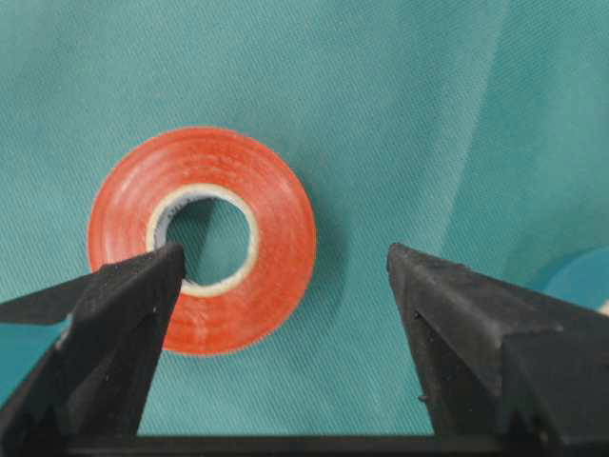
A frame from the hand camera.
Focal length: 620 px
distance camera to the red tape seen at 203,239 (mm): 217
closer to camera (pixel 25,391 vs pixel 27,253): pixel 25,391
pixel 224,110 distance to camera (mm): 221
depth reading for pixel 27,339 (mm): 87
